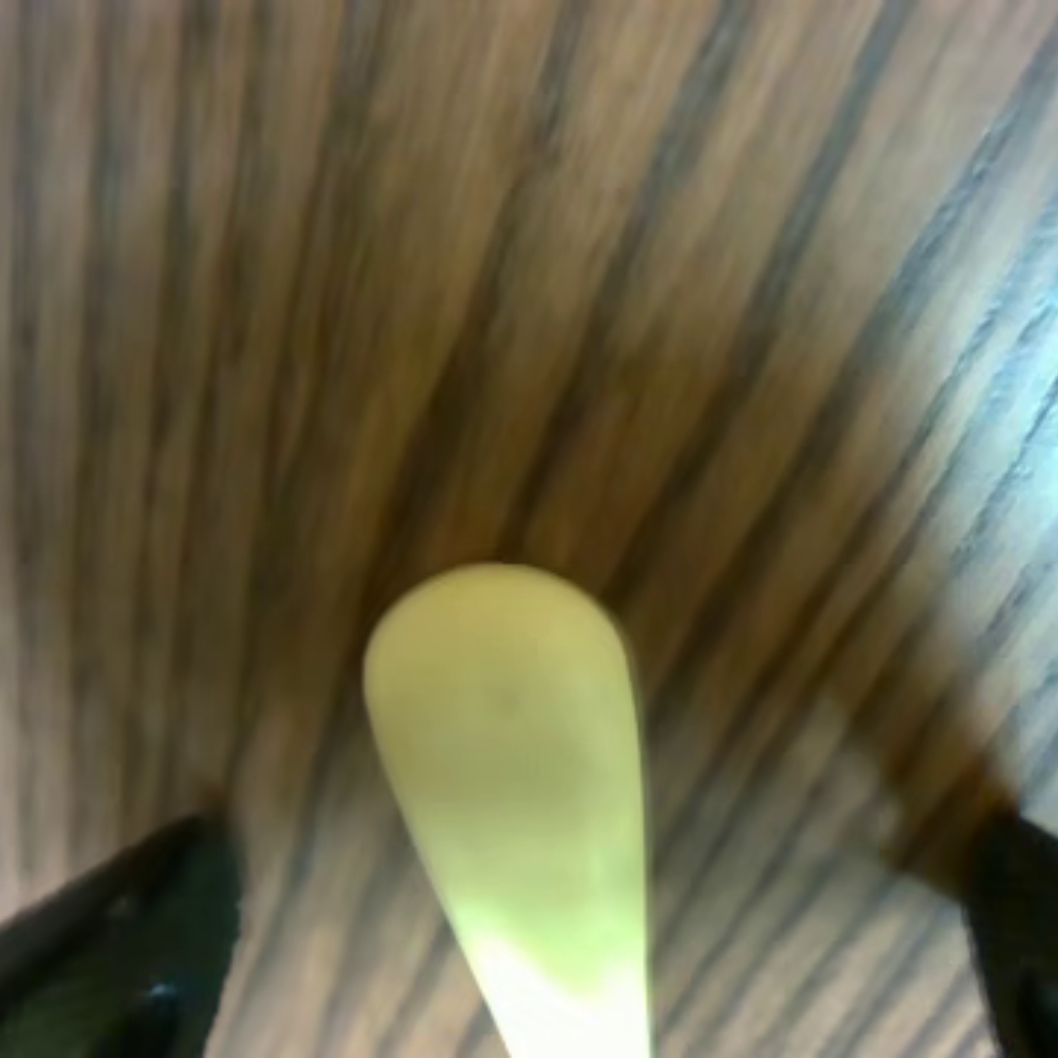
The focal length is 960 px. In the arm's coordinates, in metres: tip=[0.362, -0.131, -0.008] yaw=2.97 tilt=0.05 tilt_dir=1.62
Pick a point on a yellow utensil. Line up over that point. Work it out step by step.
Yellow utensil: pixel (495, 665)
Spot straight below the gripper: (586, 874)
Offset right in the picture ≈ -0.007 m
Offset up in the picture ≈ 0.028 m
Picture right, in the arm's axes = (cos(yaw), sin(yaw)) = (cos(2.97), sin(2.97)) = (-0.985, 0.171)
Picture up, in the arm's axes = (-sin(yaw), cos(yaw)) = (-0.171, -0.985)
Move = offset right × picture right + offset up × picture up = -0.007 × (-0.985, 0.171) + 0.028 × (-0.171, -0.985) = (0.002, -0.029) m
Target = tip + move = (0.362, -0.131) + (0.002, -0.029) = (0.364, -0.160) m
Distance to move = √(0.002² + (-0.029)²) = 0.029 m
Lined up before the move (within 0.02 m)? 0.029 ≥ 0.02, so no
